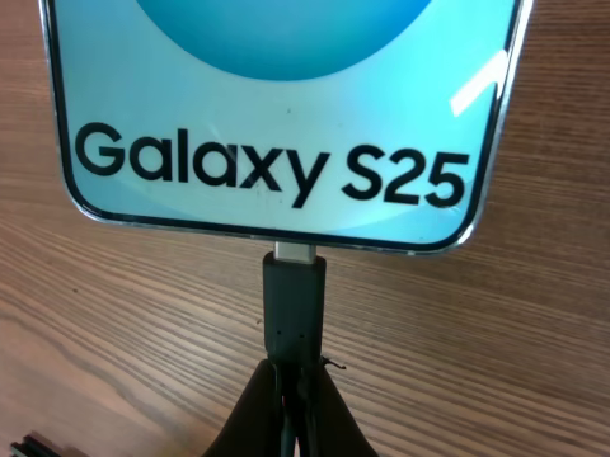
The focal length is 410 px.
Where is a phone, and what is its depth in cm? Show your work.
Position in the image: (284, 121)
Edge pixels: (57, 126), (501, 126)
Apparent size = 501 - 57 = 444 px
True size ≈ 6.9 cm
Distance from the camera = focal length × true size / apparent size = 410 × 6.9 / 444 = 6.4 cm
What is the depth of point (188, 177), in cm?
6.7
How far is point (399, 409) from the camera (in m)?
0.25
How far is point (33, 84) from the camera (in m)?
0.38
